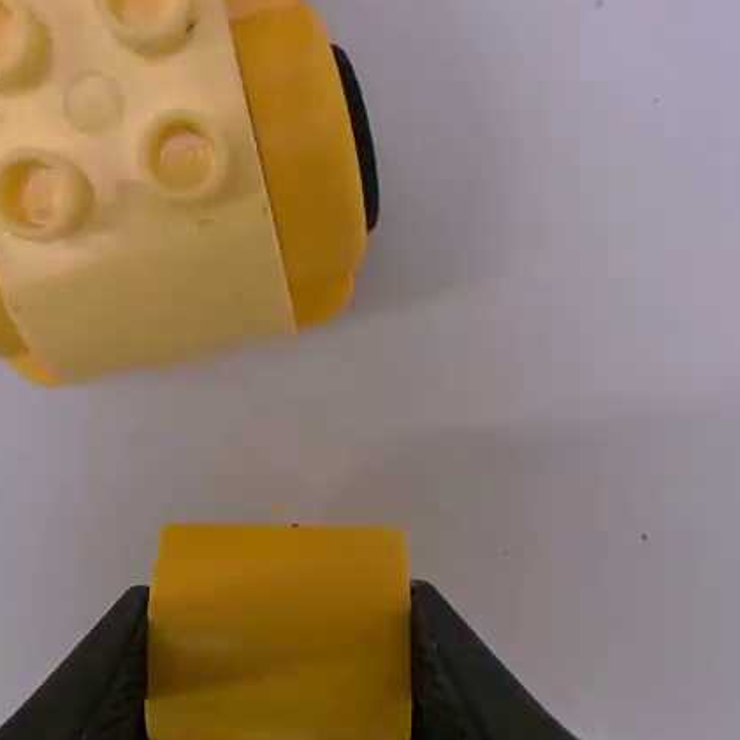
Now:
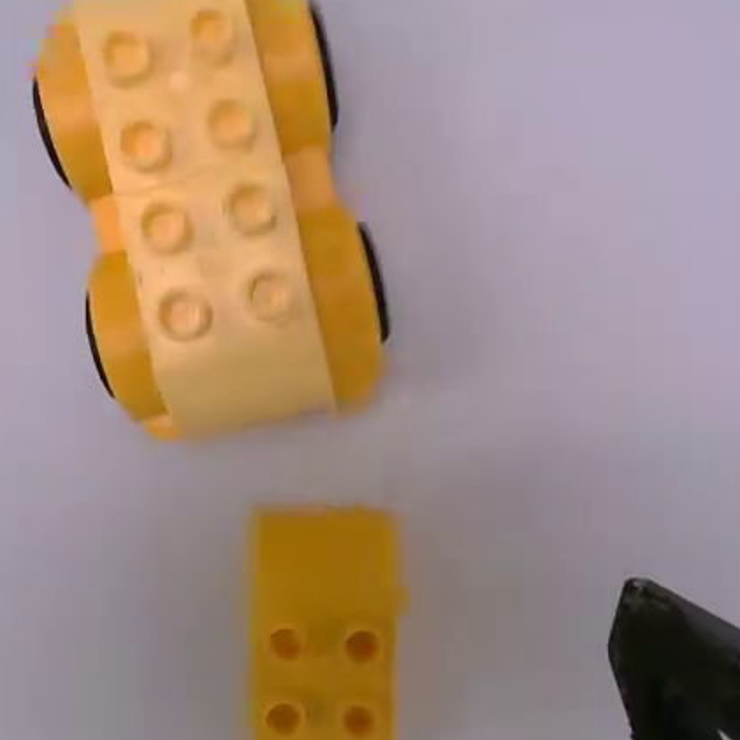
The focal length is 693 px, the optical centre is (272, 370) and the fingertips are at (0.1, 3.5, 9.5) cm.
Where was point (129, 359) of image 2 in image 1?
out of view
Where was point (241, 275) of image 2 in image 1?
[139, 123]
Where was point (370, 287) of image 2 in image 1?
[349, 142]
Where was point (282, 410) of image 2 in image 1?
[215, 339]
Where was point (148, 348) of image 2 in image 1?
out of view
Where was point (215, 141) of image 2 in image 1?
out of view
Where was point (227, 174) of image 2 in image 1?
out of view
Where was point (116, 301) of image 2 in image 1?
out of view
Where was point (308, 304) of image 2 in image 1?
[253, 172]
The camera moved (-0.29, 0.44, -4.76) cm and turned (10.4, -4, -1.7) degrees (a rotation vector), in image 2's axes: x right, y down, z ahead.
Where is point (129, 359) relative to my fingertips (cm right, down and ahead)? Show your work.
Same point in image 1: out of view, so can't triangulate
Depth ≈ 13.2 cm
Right of the camera = (x − centre x) × depth / focal length = (129 − 272) × 13.2 / 693 = -2.7 cm
Down from the camera = (y − centre y) × depth / focal length = (359 − 370) × 13.2 / 693 = -0.2 cm
From the fingertips = (right, down, depth) − fingertips = (-2.7, -0.2, 13.2) − (0.1, 3.5, 9.5) = (-2.8, -3.7, 3.7) cm
Between the fingers? no
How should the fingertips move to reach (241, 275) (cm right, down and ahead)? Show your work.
Same point in image 1: (139, 123)
Lens distortion: small
Without the rotation = (139, 123) rotated by (-10.4, 4, 1.7) degrees = (199, 256)
Shift in x = 199 − 241 = -42 px
Pixels from centre = 199 − 272 = -73 px
Depth = (focal length × move right − pixels from centre × move ahead) / shift = (693 × (-0.29) − (-73) × (-4.76)) / (-42) = (-200.97 − 347.48) / (-42) = -548.45 / (-42) = 13.1 cm
Right of the camera = (x − centre x) × depth / focal length = (241 − 272) × 13.1 / 693 = -0.6 cm
Down from the camera = (y − centre y) × depth / focal length = (275 − 370) × 13.1 / 693 = -1.8 cm
From the fingertips = (right, down, depth) − fingertips = (-0.6, -1.8, 13.1) − (0.1, 3.5, 9.5) = (-0.7, -5.3, 3.6) cm
Between the fingers? no
